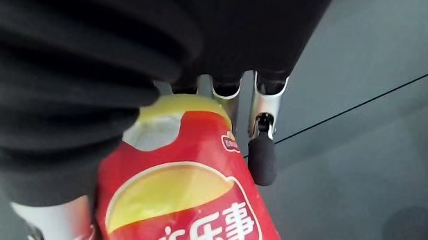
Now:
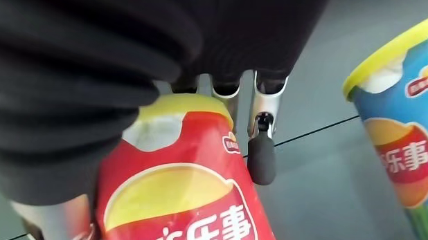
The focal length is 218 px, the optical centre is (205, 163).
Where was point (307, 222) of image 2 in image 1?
[365, 194]
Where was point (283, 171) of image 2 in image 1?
[340, 148]
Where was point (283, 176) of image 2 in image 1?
[340, 152]
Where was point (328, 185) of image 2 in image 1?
[388, 157]
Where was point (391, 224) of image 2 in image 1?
out of view
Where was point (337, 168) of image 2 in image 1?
[398, 139]
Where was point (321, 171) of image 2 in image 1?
[381, 144]
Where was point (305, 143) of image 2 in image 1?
[364, 116]
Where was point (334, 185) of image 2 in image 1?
[394, 157]
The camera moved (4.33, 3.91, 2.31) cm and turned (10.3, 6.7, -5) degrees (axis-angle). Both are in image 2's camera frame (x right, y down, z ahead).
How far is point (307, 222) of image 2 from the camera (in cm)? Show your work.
Same point in image 1: (365, 194)
Lens distortion: small
Without the rotation = (365, 194) rotated by (-10.3, -6.7, 5) degrees = (330, 244)
Shift in x = 330 − 307 = 23 px
Pixels from centre = 330 − 205 = 125 px
Depth = (focal length × move right − pixels from centre × move ahead) / shift = (218 × 4.33 − 125 × 2.31) / 23 = (943.94 − 288.75) / 23 = 655.19 / 23 = 28.5 cm
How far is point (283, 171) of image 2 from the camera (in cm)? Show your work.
Same point in image 1: (340, 148)
Lens distortion: small
Without the rotation = (340, 148) rotated by (-10.3, -6.7, 5) degrees = (307, 197)
Shift in y = 197 − 171 = 26 px
Pixels from centre = 197 − 163 = 34 px
Depth = (focal length × move down − pixels from centre × move ahead) / shift = (218 × 3.91 − 34 × 2.31) / 26 = (852.38 − 78.54) / 26 = 773.84 / 26 = 29.8 cm
